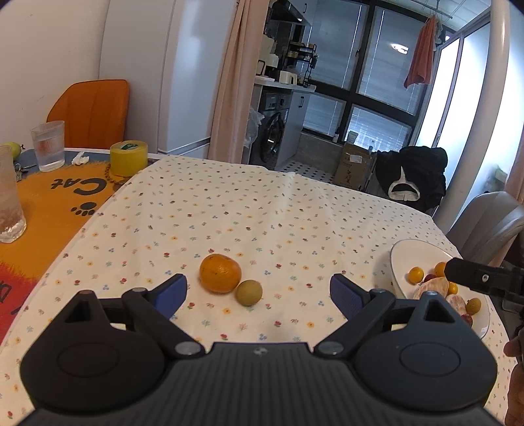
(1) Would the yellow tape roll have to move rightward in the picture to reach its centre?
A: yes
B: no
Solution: A
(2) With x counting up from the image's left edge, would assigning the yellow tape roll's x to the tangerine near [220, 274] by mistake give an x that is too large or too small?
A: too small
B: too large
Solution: A
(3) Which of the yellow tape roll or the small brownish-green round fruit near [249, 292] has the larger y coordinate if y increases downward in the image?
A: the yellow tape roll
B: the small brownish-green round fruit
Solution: B
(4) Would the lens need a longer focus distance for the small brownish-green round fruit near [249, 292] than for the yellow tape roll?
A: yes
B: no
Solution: B
